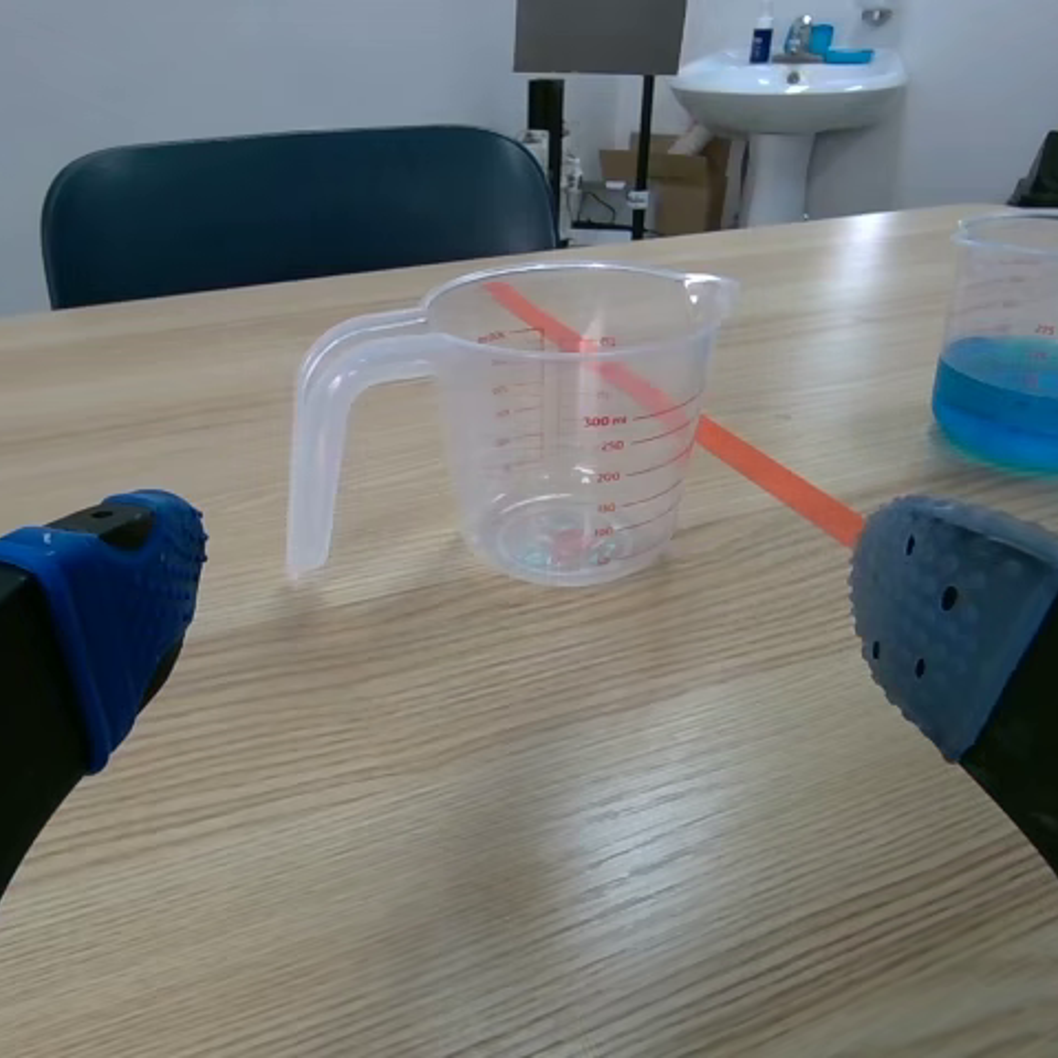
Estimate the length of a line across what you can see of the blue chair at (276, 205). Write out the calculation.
Actual size ≈ 42.4 cm
Edge pixels: (39, 234), (545, 173)
Apparent size = √((545 - 39)² + (234 - 173)²) = 510 px
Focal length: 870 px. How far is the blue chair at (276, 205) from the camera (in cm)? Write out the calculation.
Depth = focal length · actual size / apparent size = 870 · 42.4 / 510 = 72.3 cm
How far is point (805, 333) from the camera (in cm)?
50.7
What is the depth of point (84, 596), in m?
0.093
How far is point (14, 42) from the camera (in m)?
1.121
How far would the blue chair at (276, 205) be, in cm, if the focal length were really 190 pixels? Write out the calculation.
Depth = focal length · actual size / apparent size = 190 · 42.4 / 510 = 15.8 cm
